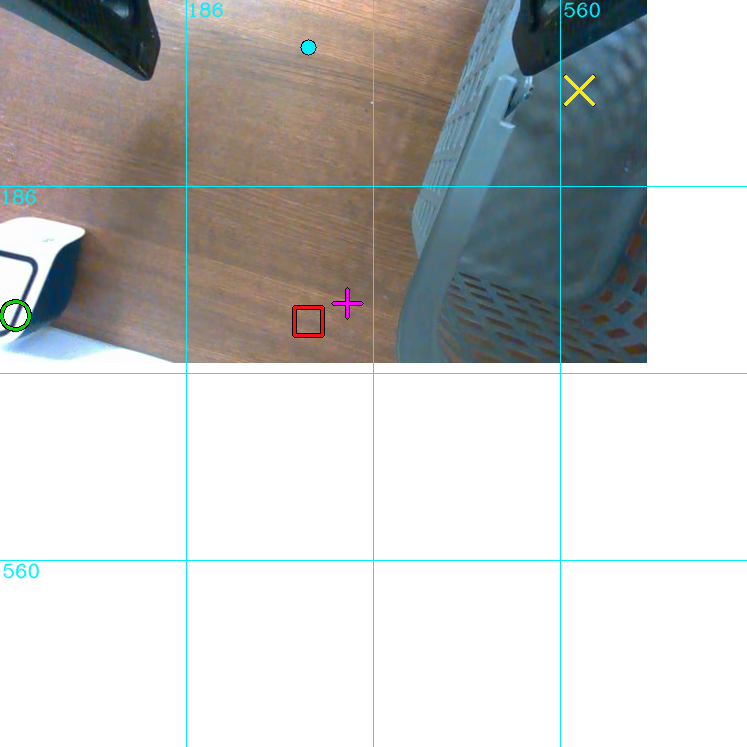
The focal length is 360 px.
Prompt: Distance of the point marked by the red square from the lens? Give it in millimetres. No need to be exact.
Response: 458 millimetres

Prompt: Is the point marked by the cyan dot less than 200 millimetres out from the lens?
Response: No

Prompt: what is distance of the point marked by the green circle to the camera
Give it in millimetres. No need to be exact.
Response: 393 millimetres

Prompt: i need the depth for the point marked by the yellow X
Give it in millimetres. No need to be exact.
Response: 389 millimetres

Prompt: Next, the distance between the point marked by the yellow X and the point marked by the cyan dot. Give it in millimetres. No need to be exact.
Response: 310 millimetres

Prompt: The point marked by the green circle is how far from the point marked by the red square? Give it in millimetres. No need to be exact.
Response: 322 millimetres

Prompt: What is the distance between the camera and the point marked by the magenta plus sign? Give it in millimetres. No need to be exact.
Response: 453 millimetres

